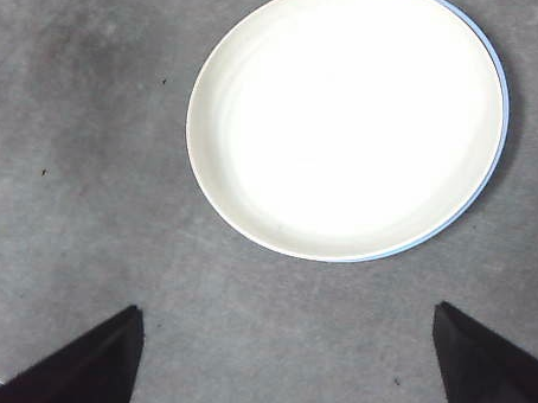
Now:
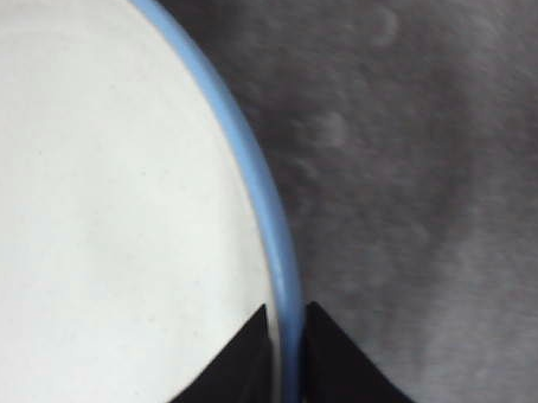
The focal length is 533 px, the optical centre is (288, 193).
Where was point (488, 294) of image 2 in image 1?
out of view
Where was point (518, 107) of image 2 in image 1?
out of view
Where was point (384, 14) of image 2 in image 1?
[533, 8]
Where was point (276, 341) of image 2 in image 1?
on the gripper
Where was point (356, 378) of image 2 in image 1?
on the gripper
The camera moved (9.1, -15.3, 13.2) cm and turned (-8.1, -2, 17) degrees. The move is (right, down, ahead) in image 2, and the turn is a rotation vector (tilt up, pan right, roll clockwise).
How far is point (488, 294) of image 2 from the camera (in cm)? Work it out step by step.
Same point in image 1: out of view, so can't triangulate
Depth ≈ 18.4 cm
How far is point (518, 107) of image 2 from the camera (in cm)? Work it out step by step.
Same point in image 1: out of view, so can't triangulate
Depth ≈ 18.6 cm
